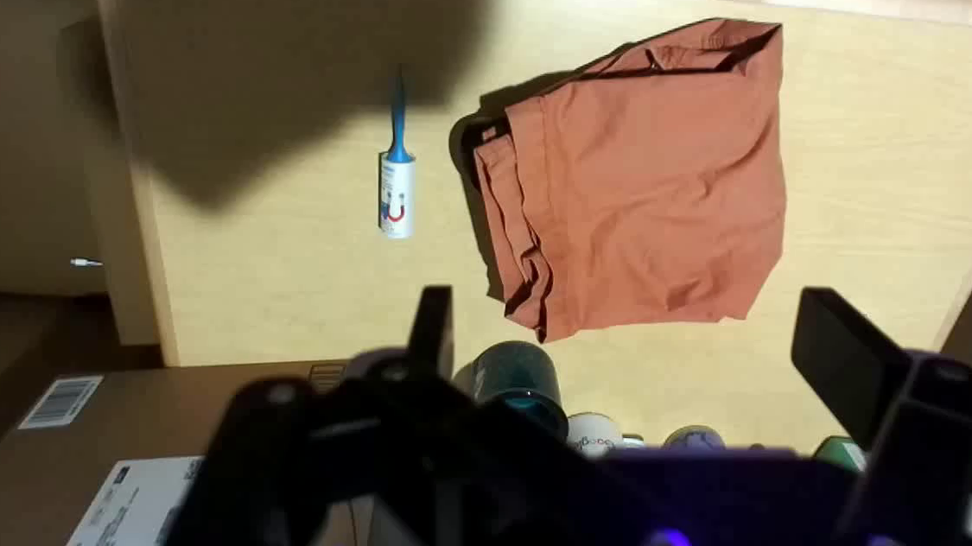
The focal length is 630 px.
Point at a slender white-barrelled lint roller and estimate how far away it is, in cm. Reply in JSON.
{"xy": [397, 183], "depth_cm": 61.3}
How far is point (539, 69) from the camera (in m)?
0.578
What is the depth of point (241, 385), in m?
0.696
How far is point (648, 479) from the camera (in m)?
0.089
